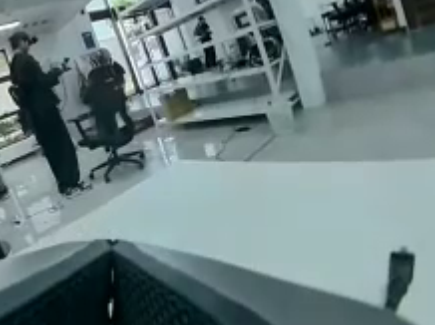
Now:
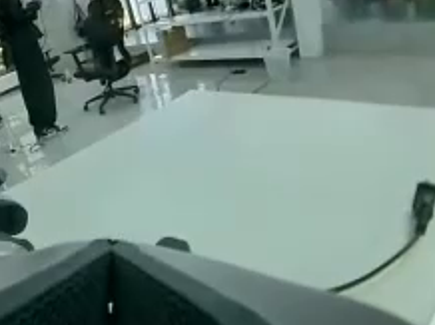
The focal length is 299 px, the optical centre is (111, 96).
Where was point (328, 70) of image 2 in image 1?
[332, 118]
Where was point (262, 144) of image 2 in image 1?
[235, 218]
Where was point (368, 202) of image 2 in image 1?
[337, 278]
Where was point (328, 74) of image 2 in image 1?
[333, 122]
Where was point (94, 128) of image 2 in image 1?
[100, 197]
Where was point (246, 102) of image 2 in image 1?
[226, 172]
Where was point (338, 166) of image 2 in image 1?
[310, 238]
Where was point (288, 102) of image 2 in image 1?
[267, 169]
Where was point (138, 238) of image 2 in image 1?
hidden
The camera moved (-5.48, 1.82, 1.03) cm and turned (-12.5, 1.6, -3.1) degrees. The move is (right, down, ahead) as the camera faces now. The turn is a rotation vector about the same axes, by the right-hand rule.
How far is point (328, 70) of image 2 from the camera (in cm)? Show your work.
In image 1: (332, 118)
Lens distortion: too large to triangulate
Estimated depth ≈ 234.1 cm
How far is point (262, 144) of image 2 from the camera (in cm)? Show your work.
In image 1: (235, 218)
Lens distortion: too large to triangulate
Estimated depth ≈ 34.8 cm
